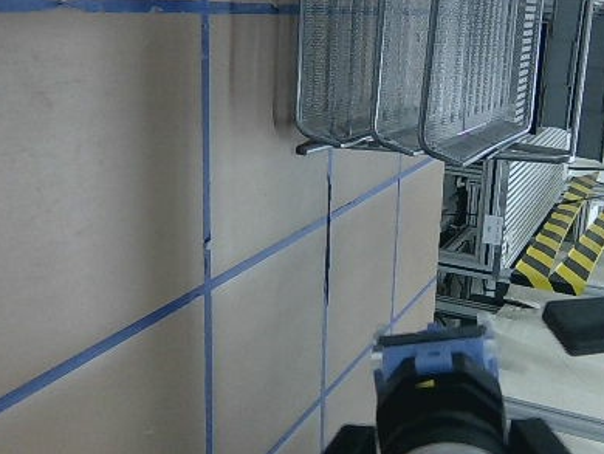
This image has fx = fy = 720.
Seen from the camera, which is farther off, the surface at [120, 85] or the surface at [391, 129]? The surface at [391, 129]
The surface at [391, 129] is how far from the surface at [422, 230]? About 53cm
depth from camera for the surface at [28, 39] About 44cm
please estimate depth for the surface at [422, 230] About 121cm
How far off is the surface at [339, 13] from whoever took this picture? About 72cm
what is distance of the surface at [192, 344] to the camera About 65cm
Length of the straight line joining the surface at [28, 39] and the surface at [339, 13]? About 36cm
